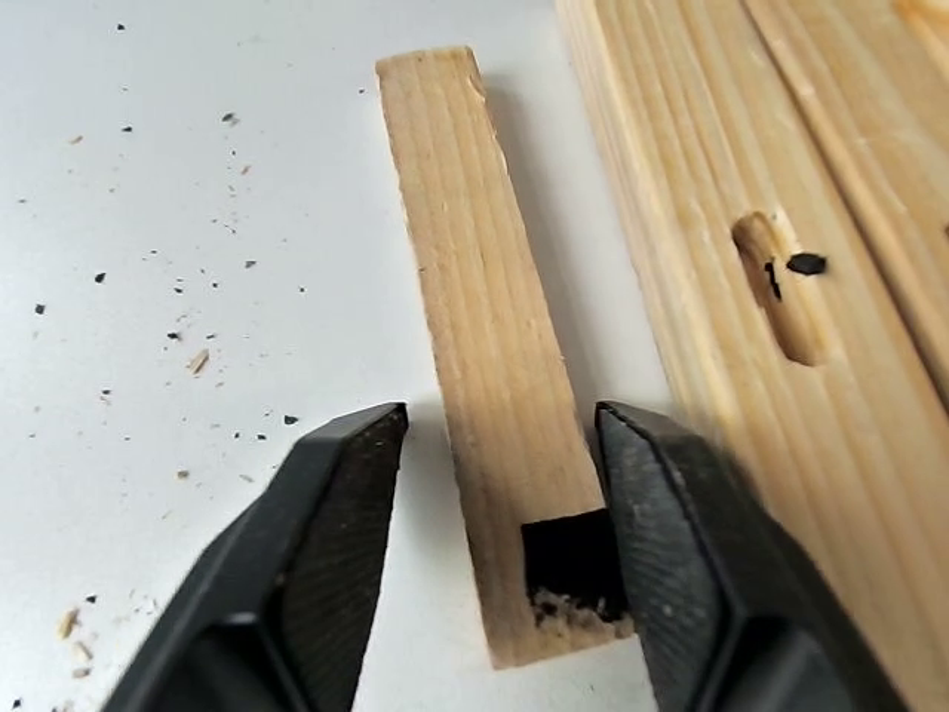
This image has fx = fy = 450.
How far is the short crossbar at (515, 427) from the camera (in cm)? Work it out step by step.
Actual size ~ 15.3 cm
Edge pixels: (442, 49), (560, 655)
Size in the image = sqrt((560 - 442)**2 + (655 - 49)**2) = 617 px
Distance from the camera = focal length * actual size / size in the image = 450 * 15.3 / 617 = 11.2 cm
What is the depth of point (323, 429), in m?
0.079
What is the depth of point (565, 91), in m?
0.135
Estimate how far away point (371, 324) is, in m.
0.111
